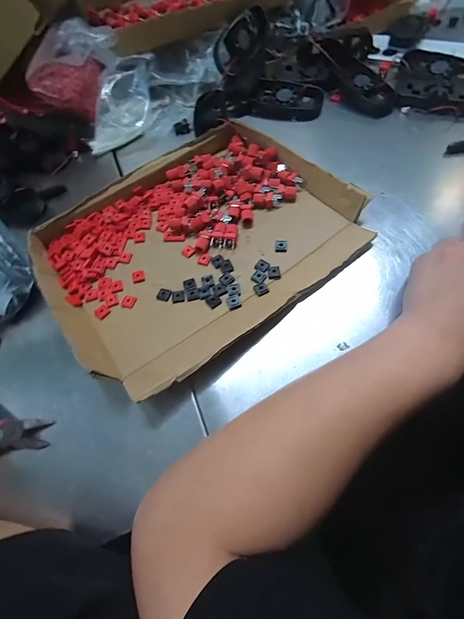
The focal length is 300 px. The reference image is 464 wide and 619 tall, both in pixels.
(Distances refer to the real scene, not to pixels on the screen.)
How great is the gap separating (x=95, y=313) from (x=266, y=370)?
1.503ft

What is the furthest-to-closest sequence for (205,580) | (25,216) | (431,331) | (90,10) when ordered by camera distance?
1. (90,10)
2. (25,216)
3. (431,331)
4. (205,580)

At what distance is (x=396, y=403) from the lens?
213 mm

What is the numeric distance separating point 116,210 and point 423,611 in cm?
61.6

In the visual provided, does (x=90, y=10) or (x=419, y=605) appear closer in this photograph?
(x=419, y=605)

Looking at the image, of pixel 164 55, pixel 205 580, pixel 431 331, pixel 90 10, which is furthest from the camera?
pixel 90 10

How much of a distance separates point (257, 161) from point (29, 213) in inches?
12.66

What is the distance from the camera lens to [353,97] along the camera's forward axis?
436 mm

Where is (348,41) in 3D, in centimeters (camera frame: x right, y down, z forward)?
(18.0, -41.4, 45.9)

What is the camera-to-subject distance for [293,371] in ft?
2.255

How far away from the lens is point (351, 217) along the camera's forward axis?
0.342 metres

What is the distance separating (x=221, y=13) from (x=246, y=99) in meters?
0.124

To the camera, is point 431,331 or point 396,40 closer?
point 431,331

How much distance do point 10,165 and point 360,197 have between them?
1.636 feet

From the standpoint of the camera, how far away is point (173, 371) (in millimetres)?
262

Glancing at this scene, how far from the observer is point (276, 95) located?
17.90 inches

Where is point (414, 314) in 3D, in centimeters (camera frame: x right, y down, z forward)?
(15.2, 0.4, 24.7)

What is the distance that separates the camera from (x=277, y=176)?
0.384 meters

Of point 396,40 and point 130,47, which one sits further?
point 396,40

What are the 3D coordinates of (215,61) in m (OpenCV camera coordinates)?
(-0.026, -0.385, 0.461)

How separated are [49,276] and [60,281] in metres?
0.011

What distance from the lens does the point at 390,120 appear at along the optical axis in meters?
0.423

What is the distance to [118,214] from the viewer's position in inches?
14.89
